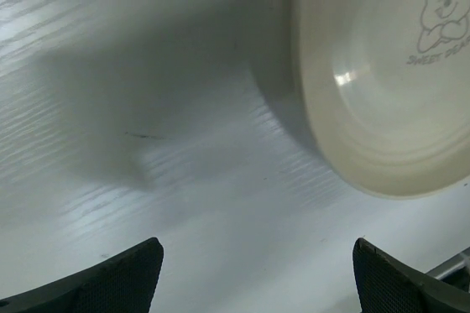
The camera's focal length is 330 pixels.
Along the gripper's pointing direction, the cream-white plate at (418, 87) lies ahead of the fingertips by 9.2 cm.
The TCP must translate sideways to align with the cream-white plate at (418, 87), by 9.2 cm right.
